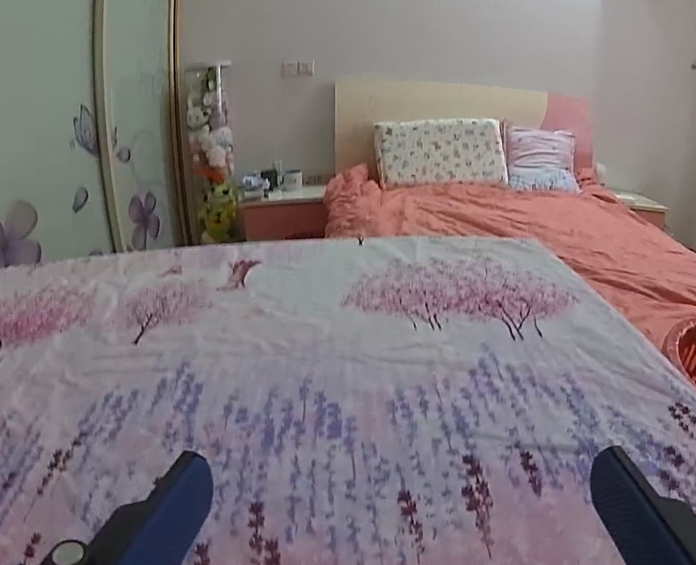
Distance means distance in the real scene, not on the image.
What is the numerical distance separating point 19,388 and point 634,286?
1.377 meters

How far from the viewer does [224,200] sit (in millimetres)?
2298

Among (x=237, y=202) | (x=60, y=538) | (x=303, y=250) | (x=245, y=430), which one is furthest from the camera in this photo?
(x=237, y=202)

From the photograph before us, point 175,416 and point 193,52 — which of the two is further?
point 193,52

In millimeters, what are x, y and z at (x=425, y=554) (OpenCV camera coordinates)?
(36, 136, 199)

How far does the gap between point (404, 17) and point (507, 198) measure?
1.152 m

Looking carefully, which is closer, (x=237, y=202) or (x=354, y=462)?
(x=354, y=462)

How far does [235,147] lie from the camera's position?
241.2 centimetres

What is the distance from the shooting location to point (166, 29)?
2.040m

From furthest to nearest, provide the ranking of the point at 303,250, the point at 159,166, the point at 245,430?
the point at 159,166
the point at 303,250
the point at 245,430

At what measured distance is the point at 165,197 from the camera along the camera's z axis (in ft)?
7.312

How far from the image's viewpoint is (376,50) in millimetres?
2249

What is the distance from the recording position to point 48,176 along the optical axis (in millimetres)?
1224

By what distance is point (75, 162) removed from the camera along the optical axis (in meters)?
1.384

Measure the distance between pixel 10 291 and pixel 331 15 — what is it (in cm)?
218.8

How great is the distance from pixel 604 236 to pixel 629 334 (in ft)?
4.548

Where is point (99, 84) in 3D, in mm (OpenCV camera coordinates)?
(-960, -771, 1458)

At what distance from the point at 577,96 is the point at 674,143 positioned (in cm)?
84.7

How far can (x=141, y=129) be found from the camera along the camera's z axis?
1880mm

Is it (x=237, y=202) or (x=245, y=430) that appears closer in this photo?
(x=245, y=430)

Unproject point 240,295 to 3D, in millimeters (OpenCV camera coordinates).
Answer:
(-119, 12, 499)

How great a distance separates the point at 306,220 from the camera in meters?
2.177

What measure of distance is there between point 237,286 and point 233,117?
2102 mm
